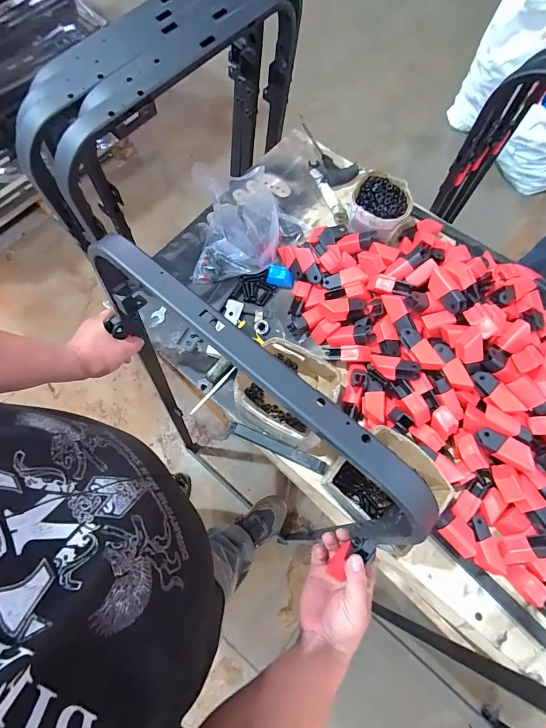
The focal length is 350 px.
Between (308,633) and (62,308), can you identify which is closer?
(308,633)

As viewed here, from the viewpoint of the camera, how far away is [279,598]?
1213mm

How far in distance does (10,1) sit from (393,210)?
153.2cm

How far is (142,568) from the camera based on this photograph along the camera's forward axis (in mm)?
266

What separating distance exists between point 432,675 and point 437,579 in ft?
3.596

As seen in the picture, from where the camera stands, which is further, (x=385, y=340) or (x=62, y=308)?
(x=62, y=308)

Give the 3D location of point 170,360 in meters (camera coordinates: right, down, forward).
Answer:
(-0.196, -0.007, 0.680)

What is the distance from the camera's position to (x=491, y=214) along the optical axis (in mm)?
2043

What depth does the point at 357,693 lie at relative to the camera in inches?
51.58

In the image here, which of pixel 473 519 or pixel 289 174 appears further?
pixel 289 174

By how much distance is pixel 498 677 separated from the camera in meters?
0.565

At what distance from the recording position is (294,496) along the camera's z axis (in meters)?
1.295

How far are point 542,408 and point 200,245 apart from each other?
0.696 m

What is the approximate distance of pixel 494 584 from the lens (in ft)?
1.826

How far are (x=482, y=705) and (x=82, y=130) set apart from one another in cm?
186.6

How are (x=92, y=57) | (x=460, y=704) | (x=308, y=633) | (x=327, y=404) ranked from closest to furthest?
1. (x=327, y=404)
2. (x=308, y=633)
3. (x=92, y=57)
4. (x=460, y=704)

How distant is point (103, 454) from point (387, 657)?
156.9 cm

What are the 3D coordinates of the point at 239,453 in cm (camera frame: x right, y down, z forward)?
(-13.1, 34.6, 137.1)

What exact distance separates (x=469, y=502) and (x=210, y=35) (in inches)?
32.12

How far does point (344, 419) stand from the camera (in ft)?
1.052

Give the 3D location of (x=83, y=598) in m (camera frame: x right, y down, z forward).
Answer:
(-0.116, 0.144, 0.218)

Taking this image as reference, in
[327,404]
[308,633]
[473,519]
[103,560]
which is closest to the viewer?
[103,560]

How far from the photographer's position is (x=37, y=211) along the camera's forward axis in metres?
1.737
